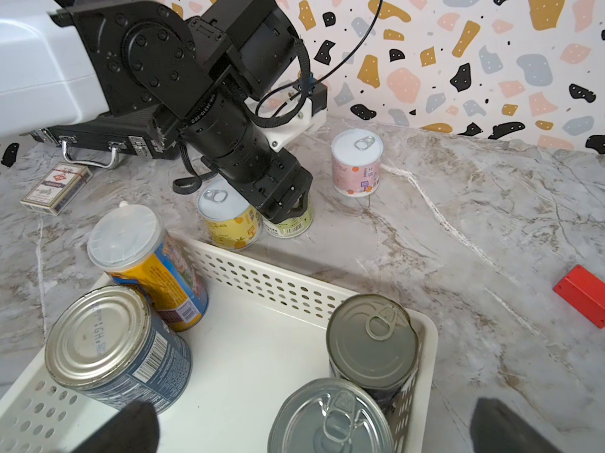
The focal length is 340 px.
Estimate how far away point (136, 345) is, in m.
0.28
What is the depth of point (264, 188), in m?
0.36
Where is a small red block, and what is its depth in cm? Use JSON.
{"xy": [584, 291], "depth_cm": 36.9}
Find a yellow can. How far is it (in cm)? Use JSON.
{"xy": [232, 218], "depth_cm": 42.0}
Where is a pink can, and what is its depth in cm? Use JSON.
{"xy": [355, 147], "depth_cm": 48.6}
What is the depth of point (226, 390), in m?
0.36
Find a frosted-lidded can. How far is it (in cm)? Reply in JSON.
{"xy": [132, 247], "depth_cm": 29.5}
